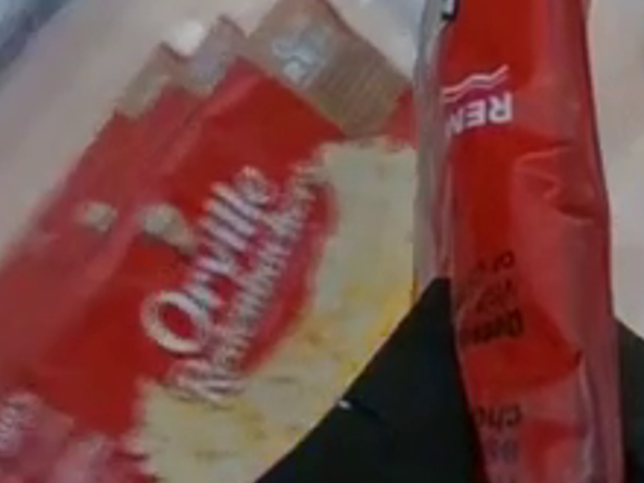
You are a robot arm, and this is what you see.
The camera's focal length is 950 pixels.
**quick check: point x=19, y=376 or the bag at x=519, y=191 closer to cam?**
The bag at x=519, y=191

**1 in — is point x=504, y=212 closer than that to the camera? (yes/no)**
No

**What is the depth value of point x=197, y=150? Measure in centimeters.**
24.4 cm

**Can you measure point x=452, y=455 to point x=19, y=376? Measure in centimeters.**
18.8 cm

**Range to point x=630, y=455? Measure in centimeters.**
6.7 cm

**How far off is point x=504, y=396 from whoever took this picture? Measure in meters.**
0.074 m

